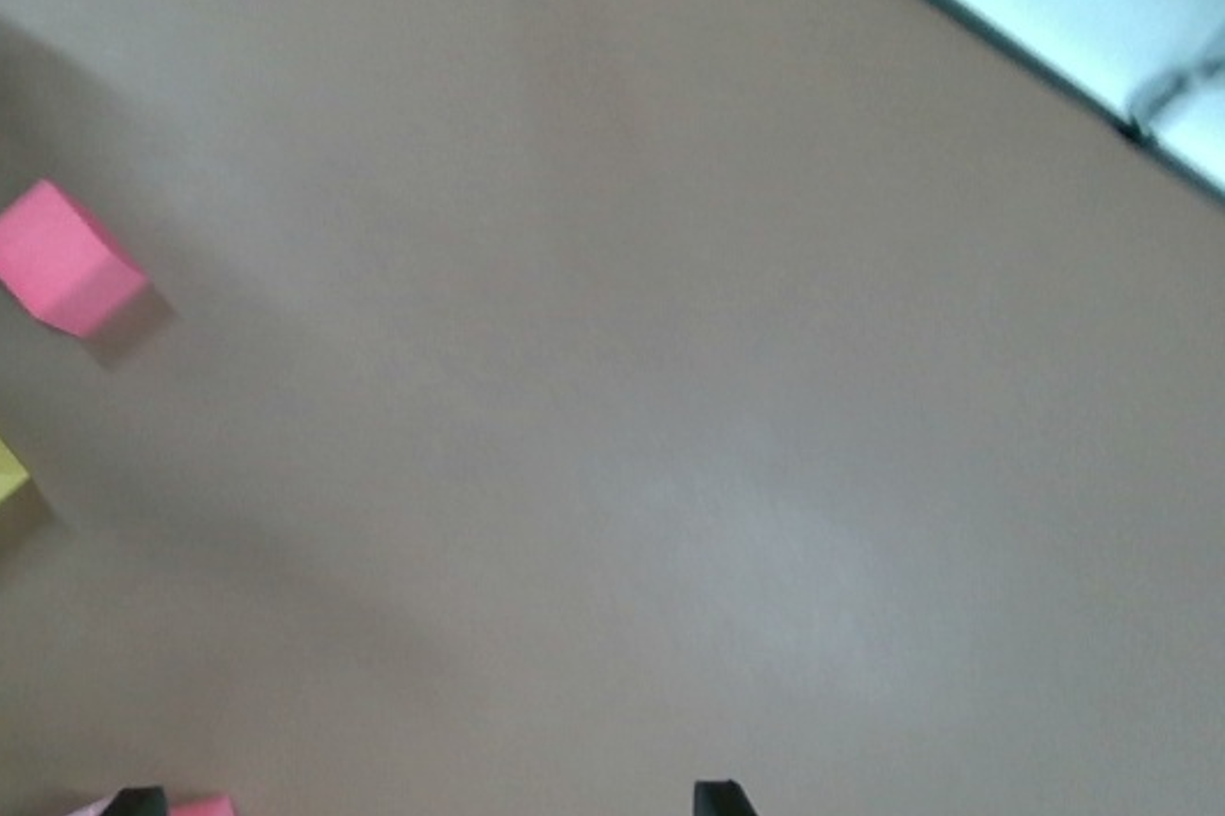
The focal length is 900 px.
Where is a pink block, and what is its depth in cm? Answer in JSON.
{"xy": [49, 247], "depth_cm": 51.8}
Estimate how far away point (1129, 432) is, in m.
0.564
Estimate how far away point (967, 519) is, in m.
0.563
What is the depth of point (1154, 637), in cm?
55.8
